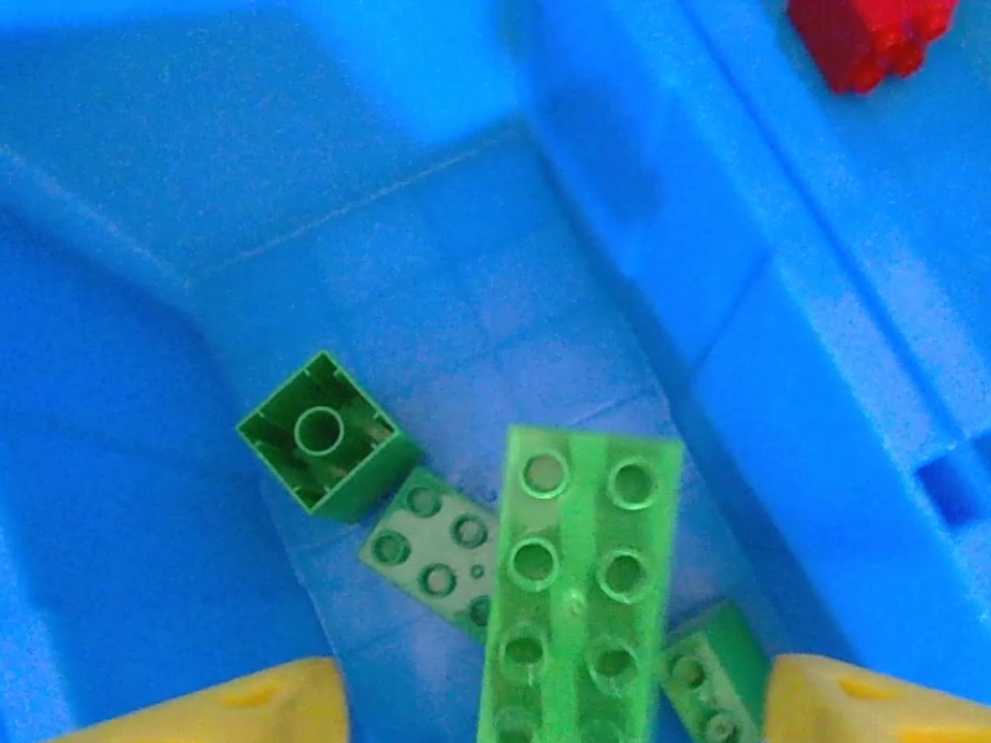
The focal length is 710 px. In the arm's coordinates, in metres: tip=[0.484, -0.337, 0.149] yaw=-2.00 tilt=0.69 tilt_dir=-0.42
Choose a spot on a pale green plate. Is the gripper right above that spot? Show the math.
Pale green plate: at (432, 547)
Spot straight below the gripper: (557, 676)
Gap right in the image ≈ -0.036 m
Gap up in the image ≈ 0.028 m
Image right, in the arm's axes = (cos(yaw), sin(yaw)) = (cos(-2.00), sin(-2.00)) = (-0.416, -0.909)
Image up, in the arm's axes = (-sin(yaw), cos(yaw)) = (0.909, -0.416)
Move = gap right × image right + gap up × image up = -0.036 × (-0.416, -0.909) + 0.028 × (0.909, -0.416) = (0.040, 0.021) m
Target = tip + move = (0.484, -0.337) + (0.040, 0.021) = (0.524, -0.316) m
Distance to move = √(0.040² + 0.021²) = 0.045 m
Lined up (within 0.02 m)? 0.045 ≥ 0.02, so no
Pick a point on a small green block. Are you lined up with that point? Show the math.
Small green block: at (324, 436)
Spot straight below the gripper: (557, 676)
Gap right in the image ≈ -0.063 m
Gap up in the image ≈ 0.057 m
Image right, in the arm's axes = (cos(yaw), sin(yaw)) = (cos(-2.00), sin(-2.00)) = (-0.416, -0.909)
Image up, in the arm's axes = (-sin(yaw), cos(yaw)) = (0.909, -0.416)
Move = gap right × image right + gap up × image up = -0.063 × (-0.416, -0.909) + 0.057 × (0.909, -0.416) = (0.078, 0.034) m
Target = tip + move = (0.484, -0.337) + (0.078, 0.034) = (0.562, -0.303) m
Distance to move = √(0.078² + 0.034²) = 0.085 m
Lined up (within 0.02 m)? 0.085 ≥ 0.02, so no
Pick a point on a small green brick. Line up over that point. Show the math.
Small green brick: at (714, 675)
Spot straight below the gripper: (557, 676)
Gap right in the image ≈ 0.039 m
Gap up in the image ≈ -0.006 m
Image right, in the arm's axes = (cos(yaw), sin(yaw)) = (cos(-2.00), sin(-2.00)) = (-0.416, -0.909)
Image up, in the arm's axes = (-sin(yaw), cos(yaw)) = (0.909, -0.416)
Move = gap right × image right + gap up × image up = 0.039 × (-0.416, -0.909) + (-0.006) × (0.909, -0.416) = (-0.022, -0.033) m
Target = tip + move = (0.484, -0.337) + (-0.022, -0.033) = (0.462, -0.370) m
Distance to move = √((-0.022)² + (-0.033)²) = 0.040 m
Lined up already (within 0.02 m)? 0.040 ≥ 0.02, so no
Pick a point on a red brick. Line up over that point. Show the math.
Red brick: at (869, 31)
Spot straight below the gripper: (557, 676)
Gap right in the image ≈ 0.097 m
Gap up in the image ≈ 0.182 m
Image right, in the arm's axes = (cos(yaw), sin(yaw)) = (cos(-2.00), sin(-2.00)) = (-0.416, -0.909)
Image up, in the arm's axes = (-sin(yaw), cos(yaw)) = (0.909, -0.416)
Move = gap right × image right + gap up × image up = 0.097 × (-0.416, -0.909) + 0.182 × (0.909, -0.416) = (0.125, -0.164) m
Target = tip + move = (0.484, -0.337) + (0.125, -0.164) = (0.609, -0.501) m
Distance to move = √(0.125² + (-0.164)²) = 0.206 m
Lined up already (within 0.02 m)? 0.206 ≥ 0.02, so no
